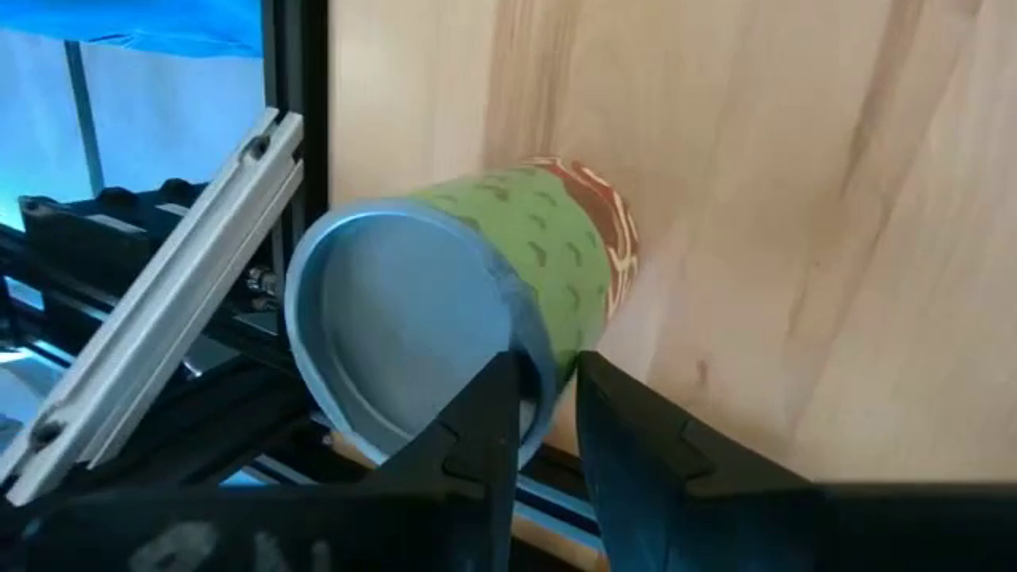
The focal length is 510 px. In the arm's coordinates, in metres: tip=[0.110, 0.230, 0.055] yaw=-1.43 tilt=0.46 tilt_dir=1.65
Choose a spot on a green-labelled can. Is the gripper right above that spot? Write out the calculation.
Green-labelled can: at (461, 310)
Spot straight below the gripper: (617, 291)
Offset right in the picture ≈ -0.018 m
Offset up in the picture ≈ 0.013 m (as if seen from straight overhead; perspective puts the point's pixel below the landing spot)
Picture right, in the arm's axes = (cos(yaw), sin(yaw)) = (cos(-1.43), sin(-1.43)) = (0.140, -0.990)
Picture up, in the arm's axes = (-sin(yaw), cos(yaw)) = (0.990, 0.140)
Move = offset right × picture right + offset up × picture up = -0.018 × (0.140, -0.990) + 0.013 × (0.990, 0.140) = (0.010, 0.020) m
Target = tip + move = (0.110, 0.230) + (0.010, 0.020) = (0.120, 0.250) m
Distance to move = √(0.010² + 0.020²) = 0.022 m
Lined up (within 0.02 m)? 0.022 ≥ 0.02, so no
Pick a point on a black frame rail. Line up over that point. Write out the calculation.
Black frame rail: at (296, 119)
Spot straight below the gripper: (617, 291)
Offset right in the picture ≈ -0.135 m
Offset up in the picture ≈ 0.047 m
Picture right, in the arm's axes = (cos(yaw), sin(yaw)) = (cos(-1.43), sin(-1.43)) = (0.140, -0.990)
Picture up, in the arm's axes = (-sin(yaw), cos(yaw)) = (0.990, 0.140)
Move = offset right × picture right + offset up × picture up = -0.135 × (0.140, -0.990) + 0.047 × (0.990, 0.140) = (0.028, 0.140) m
Target = tip + move = (0.110, 0.230) + (0.028, 0.140) = (0.138, 0.370) m
Distance to move = √(0.028² + 0.140²) = 0.143 m
Lined up before the move (within 0.02 m)? 0.143 ≥ 0.02, so no
